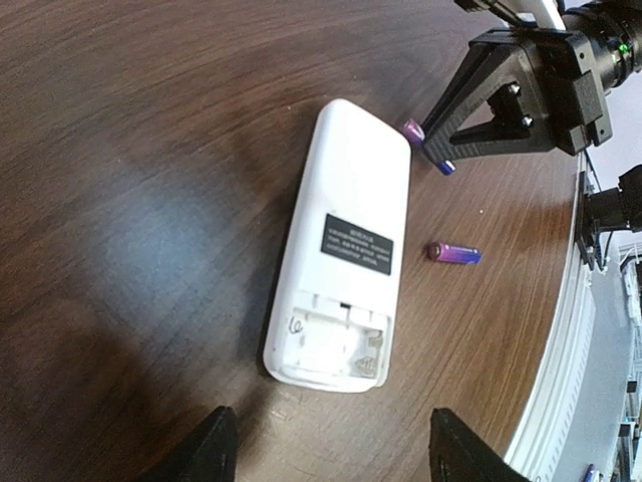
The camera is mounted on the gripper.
**how far away is point column 255, row 130 from the camera in this shot
(in centimeters)**
Approx. 15 cm.

**Please tell me whether point column 524, row 183 or point column 280, row 189 is farther from the camera.**
Point column 524, row 183.

**Point column 585, row 366 to point column 255, row 130, how far, in centimeters?**
Approx. 45 cm.

